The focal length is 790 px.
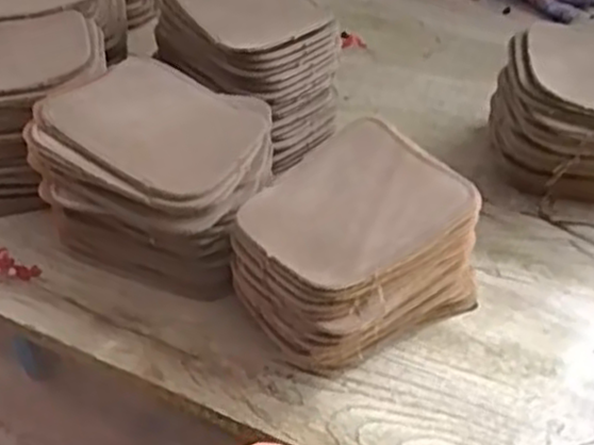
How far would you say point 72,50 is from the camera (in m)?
0.51

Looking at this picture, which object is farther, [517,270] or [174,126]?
[517,270]

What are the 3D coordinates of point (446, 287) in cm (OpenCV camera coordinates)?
(8.5, 3.7, 46.2)

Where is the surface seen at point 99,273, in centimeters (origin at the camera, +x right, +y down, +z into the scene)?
(-12.7, 3.2, 50.4)

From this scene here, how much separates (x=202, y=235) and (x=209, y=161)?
1.74 inches

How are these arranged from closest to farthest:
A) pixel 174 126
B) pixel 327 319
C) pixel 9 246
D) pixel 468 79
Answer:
1. pixel 327 319
2. pixel 174 126
3. pixel 9 246
4. pixel 468 79

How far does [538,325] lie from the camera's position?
493mm

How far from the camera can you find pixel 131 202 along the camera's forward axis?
1.433 feet

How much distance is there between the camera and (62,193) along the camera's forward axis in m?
0.45

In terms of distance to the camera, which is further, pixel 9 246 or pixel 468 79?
pixel 468 79

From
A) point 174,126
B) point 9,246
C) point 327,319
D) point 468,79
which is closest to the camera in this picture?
point 327,319

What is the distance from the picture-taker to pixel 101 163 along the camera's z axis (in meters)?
0.43

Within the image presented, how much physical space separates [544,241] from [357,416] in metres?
0.19

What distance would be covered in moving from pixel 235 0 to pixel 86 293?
0.761 ft

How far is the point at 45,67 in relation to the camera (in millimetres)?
494

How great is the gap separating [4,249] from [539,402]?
34.0cm

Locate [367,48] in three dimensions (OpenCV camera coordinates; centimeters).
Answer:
(6.4, -15.7, 70.0)

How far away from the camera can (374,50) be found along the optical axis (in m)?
0.70

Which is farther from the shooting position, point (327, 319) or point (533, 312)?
point (533, 312)

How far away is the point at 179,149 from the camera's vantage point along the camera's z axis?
44.0 centimetres

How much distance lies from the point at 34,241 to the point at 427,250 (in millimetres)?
261

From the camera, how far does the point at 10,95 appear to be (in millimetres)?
483

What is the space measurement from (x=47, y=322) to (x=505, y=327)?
277mm
